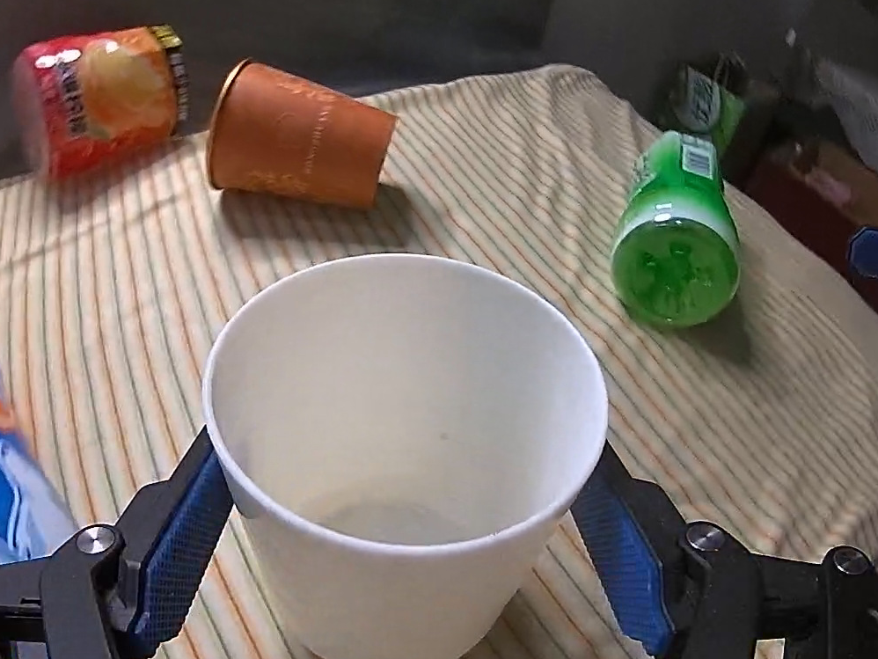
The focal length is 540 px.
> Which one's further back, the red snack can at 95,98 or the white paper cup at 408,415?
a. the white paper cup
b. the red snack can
b
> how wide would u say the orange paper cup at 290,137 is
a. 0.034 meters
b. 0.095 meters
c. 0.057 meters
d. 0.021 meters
c
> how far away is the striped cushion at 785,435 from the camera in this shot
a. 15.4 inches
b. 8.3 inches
b
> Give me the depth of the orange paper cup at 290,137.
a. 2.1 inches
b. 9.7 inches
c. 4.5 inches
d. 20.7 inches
b
